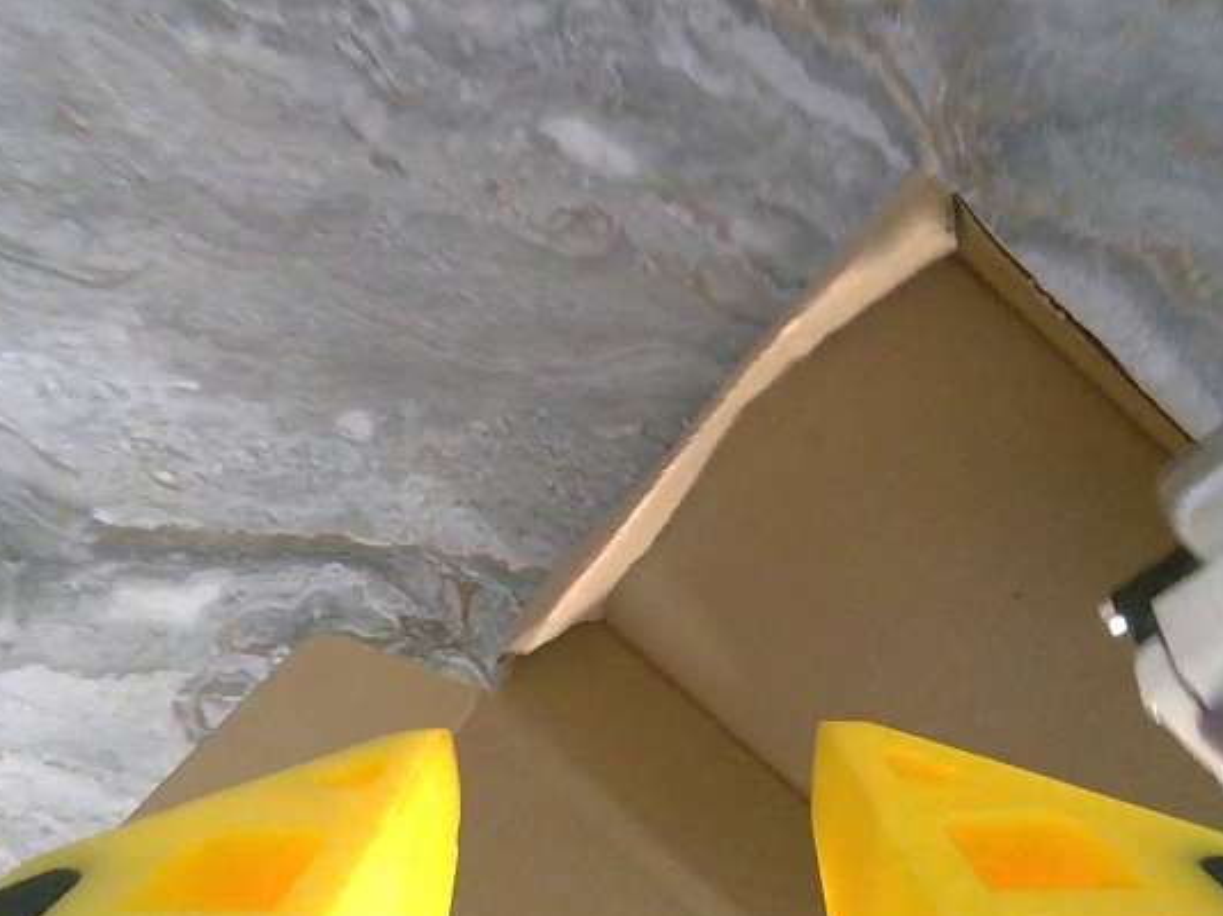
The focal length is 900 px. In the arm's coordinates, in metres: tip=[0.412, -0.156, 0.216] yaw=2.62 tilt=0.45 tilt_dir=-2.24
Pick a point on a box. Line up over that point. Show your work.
Box: at (885, 537)
Going straight down, the gripper lands at: (589, 553)
Error right in the image: about 0.094 m
Error up in the image: about 0.002 m
Image right, in the arm's axes = (cos(yaw), sin(yaw)) = (cos(2.62), sin(2.62)) = (-0.867, 0.498)
Image up, in the arm's axes = (-sin(yaw), cos(yaw)) = (-0.498, -0.867)
Move = error right * image right + error up * image up = 0.094 * (-0.867, 0.498) + 0.002 * (-0.498, -0.867) = (-0.082, 0.045) m
New position = tip + move = (0.412, -0.156) + (-0.082, 0.045) = (0.330, -0.111) m
Length of the move = sqrt((-0.082)^2 + 0.045^2) = 0.094 m
Lined up to begin with (within 0.02 m)? 0.094 >= 0.02, so no
